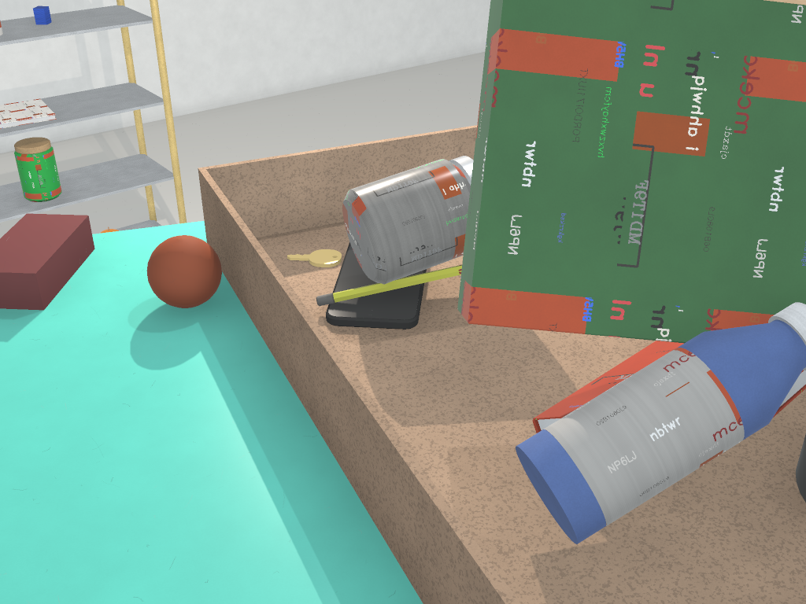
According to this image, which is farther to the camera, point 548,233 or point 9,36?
point 9,36

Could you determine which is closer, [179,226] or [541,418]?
[541,418]

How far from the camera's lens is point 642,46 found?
49.7 centimetres

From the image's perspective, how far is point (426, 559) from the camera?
1.438 feet

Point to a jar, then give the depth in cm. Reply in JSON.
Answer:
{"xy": [409, 219], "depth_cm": 66.4}

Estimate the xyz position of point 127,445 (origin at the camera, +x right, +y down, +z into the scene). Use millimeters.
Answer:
(-172, 90, 567)

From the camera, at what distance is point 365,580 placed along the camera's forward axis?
470 millimetres

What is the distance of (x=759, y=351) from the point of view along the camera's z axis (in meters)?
0.41

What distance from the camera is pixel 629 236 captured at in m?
0.51

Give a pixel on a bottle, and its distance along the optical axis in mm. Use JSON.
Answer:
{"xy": [664, 421], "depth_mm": 397}

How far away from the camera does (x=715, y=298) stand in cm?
51.8

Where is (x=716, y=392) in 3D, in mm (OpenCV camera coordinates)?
(138, 40, 399)

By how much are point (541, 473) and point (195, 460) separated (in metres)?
0.25

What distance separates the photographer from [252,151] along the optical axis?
301.3 cm

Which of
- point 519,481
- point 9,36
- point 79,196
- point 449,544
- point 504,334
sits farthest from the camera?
point 79,196

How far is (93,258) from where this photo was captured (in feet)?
2.60

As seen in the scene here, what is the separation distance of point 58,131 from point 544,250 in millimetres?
2920

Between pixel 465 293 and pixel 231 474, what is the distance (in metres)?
0.18

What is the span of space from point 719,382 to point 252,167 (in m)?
0.50
